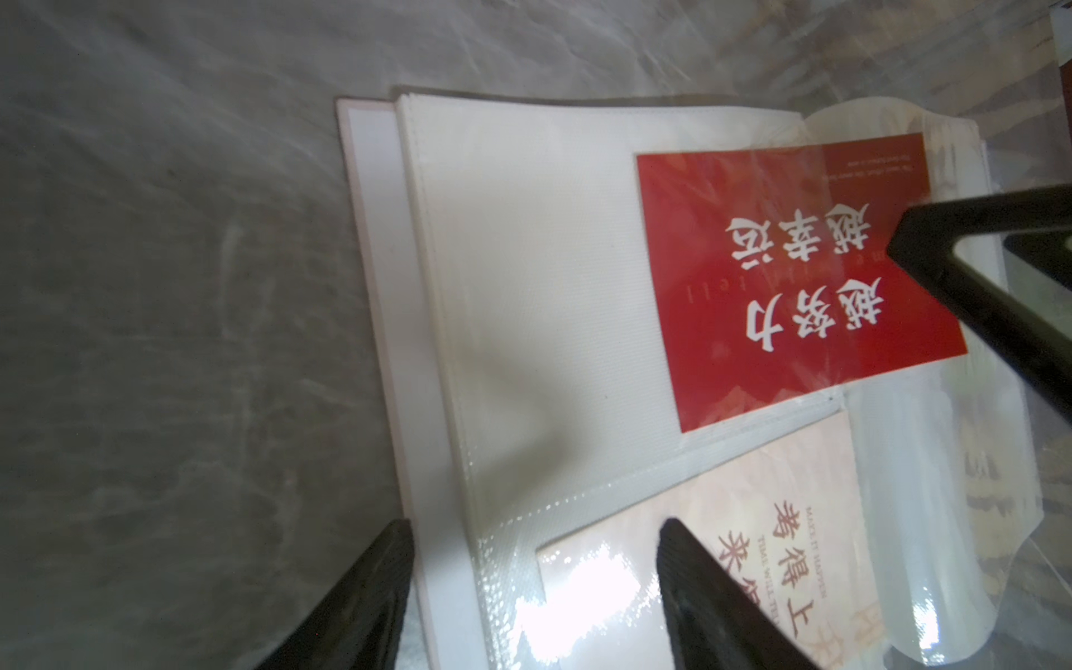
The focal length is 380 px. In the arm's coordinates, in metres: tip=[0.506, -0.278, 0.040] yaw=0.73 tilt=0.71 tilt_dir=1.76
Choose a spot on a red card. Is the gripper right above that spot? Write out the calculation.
Red card: at (790, 312)
Where the gripper would land: (512, 522)
Error right in the picture: about 0.113 m
Error up in the picture: about 0.062 m
Picture right, in the arm's axes = (cos(yaw), sin(yaw)) = (cos(0.73), sin(0.73)) = (0.745, 0.667)
Picture up, in the arm's axes = (-sin(yaw), cos(yaw)) = (-0.667, 0.745)
Move = error right * picture right + error up * picture up = 0.113 * (0.745, 0.667) + 0.062 * (-0.667, 0.745) = (0.043, 0.122) m
New position = tip + move = (0.506, -0.278) + (0.043, 0.122) = (0.549, -0.156) m
Distance to move = sqrt(0.043^2 + 0.122^2) = 0.129 m
Lined up (within 0.02 m)? 0.129 >= 0.02, so no
